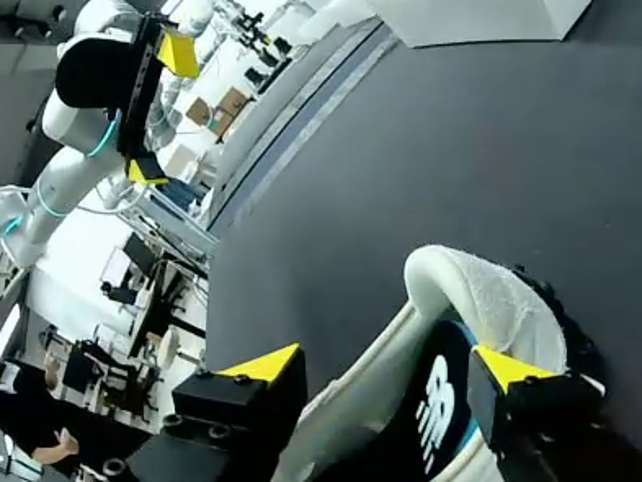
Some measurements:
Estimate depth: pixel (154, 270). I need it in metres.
1.965 m
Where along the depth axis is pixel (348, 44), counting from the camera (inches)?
43.2 in
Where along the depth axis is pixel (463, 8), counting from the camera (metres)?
0.343 m
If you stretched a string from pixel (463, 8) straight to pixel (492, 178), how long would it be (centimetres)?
26.8 cm
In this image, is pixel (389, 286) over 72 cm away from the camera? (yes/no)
no
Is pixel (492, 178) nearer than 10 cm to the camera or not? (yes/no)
no
